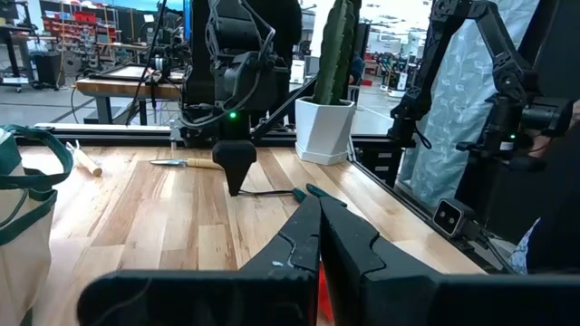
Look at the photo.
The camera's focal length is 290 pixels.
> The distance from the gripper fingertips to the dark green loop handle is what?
24.5 cm
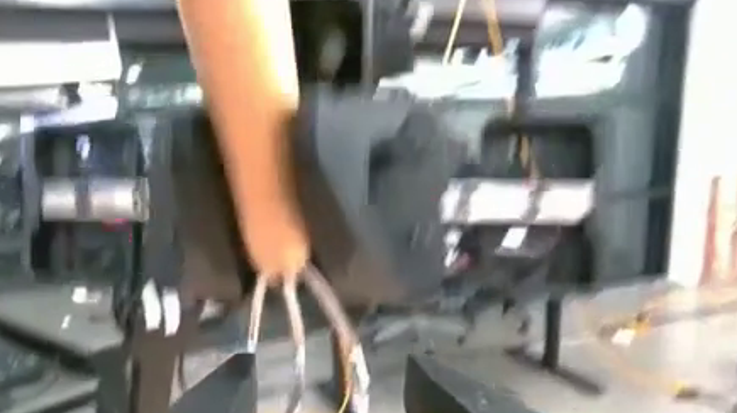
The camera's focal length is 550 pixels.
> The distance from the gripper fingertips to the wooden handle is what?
6.8 cm
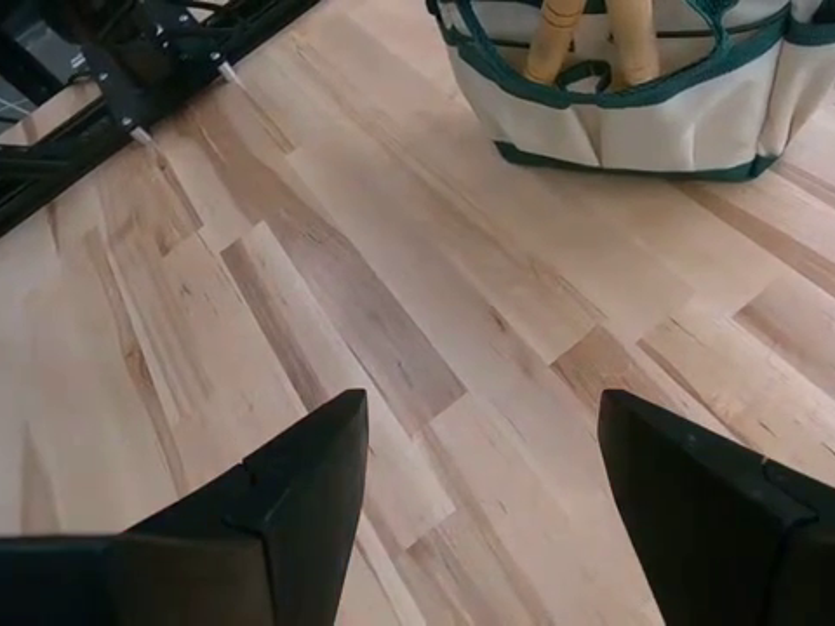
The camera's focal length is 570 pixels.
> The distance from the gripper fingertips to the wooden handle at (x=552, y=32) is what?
21.1 cm
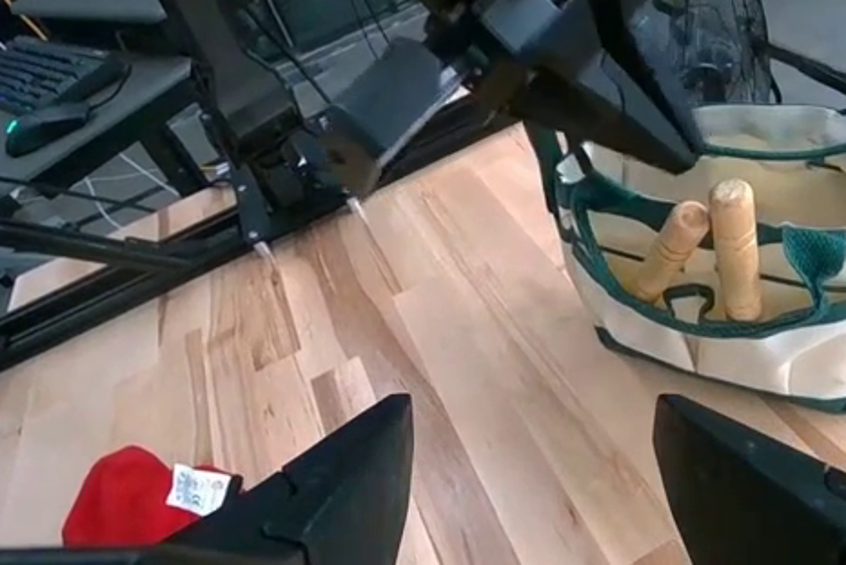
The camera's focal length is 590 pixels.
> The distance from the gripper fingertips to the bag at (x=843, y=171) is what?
29.2 cm
